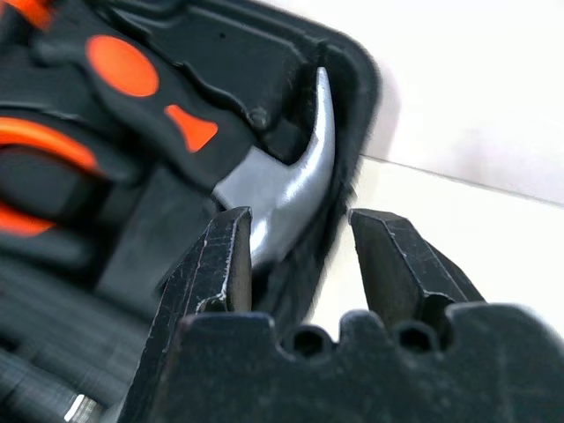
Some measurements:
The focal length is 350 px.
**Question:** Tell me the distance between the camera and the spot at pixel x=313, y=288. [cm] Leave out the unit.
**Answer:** 12.6

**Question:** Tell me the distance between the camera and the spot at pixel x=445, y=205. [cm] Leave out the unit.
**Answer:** 14.0

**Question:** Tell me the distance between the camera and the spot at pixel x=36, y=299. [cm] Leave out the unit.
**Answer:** 11.8

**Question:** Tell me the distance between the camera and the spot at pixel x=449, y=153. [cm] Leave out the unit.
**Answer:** 14.5

